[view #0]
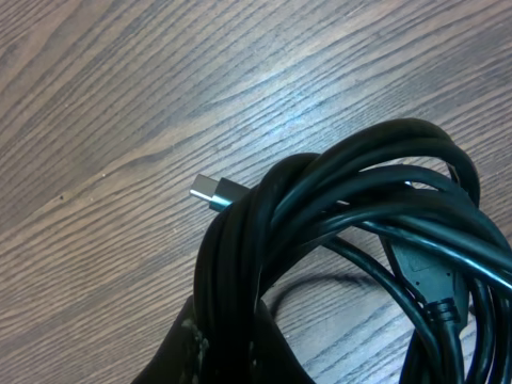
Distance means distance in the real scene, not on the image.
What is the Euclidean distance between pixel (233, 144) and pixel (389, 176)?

Straight line: 151 millimetres.

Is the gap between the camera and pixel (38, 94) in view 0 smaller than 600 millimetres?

Yes

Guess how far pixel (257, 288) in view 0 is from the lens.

Its depth is about 85 millimetres.

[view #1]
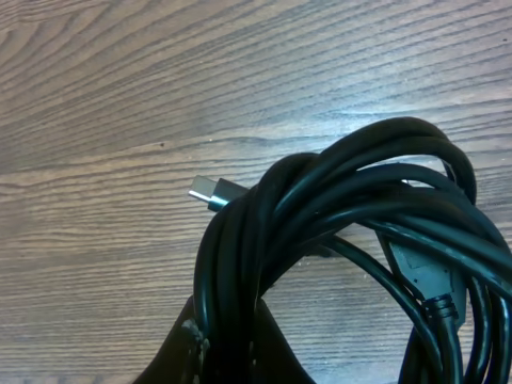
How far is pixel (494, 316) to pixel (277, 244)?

Approximately 66 millimetres.

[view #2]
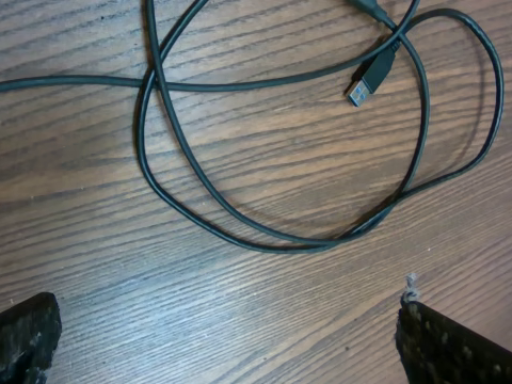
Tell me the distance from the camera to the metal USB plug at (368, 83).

Roughly 226 millimetres from the viewpoint.

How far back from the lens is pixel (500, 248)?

The depth is 339 millimetres.

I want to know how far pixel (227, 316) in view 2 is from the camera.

The depth is 233 millimetres.

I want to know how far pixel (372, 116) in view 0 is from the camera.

Its depth is about 227 millimetres.

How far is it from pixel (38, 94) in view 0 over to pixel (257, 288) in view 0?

246 millimetres or so.

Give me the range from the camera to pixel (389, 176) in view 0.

Somewhere near 94 millimetres.

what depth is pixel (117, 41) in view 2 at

Estimated at 169 millimetres.

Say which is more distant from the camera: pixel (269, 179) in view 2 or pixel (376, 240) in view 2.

That would be pixel (376, 240) in view 2.

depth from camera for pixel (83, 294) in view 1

About 252 millimetres.

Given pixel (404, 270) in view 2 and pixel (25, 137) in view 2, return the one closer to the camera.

Pixel (25, 137) in view 2 is closest.

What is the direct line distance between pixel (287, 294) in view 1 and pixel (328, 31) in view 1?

About 182 millimetres apart.

